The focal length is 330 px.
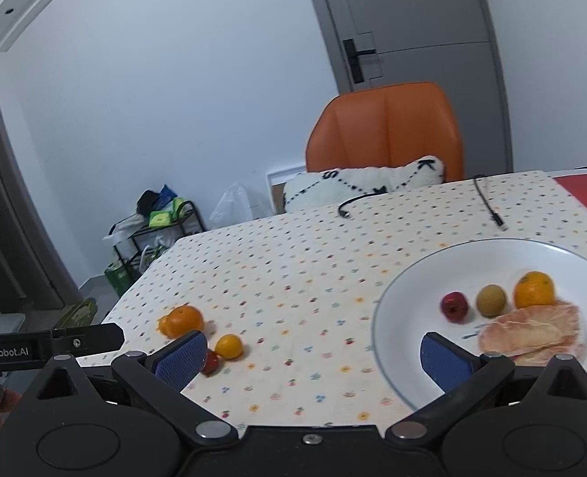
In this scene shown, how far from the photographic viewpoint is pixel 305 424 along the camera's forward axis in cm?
21.9

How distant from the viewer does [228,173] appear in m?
1.913

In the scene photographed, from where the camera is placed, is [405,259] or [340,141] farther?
[340,141]

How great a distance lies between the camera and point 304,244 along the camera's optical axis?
480mm

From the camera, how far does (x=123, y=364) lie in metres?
0.078

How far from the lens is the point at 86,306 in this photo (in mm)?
2281

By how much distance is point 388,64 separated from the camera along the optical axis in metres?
1.477

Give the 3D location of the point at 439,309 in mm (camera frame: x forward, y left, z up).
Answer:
(267, -127, -61)

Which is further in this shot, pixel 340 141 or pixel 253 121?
pixel 253 121

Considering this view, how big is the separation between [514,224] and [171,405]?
43.0 cm

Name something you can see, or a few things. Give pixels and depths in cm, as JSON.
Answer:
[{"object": "plate", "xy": [410, 388], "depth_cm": 19.0}]

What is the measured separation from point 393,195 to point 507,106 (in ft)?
4.730

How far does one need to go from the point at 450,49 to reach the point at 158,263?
165.3 centimetres

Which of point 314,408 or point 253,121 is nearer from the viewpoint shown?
point 314,408

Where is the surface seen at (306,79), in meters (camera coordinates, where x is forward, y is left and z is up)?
(1.602, -0.056, 0.830)

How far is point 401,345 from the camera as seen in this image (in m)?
0.234

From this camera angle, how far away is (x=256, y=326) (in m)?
0.343

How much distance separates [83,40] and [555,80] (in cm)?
262.4
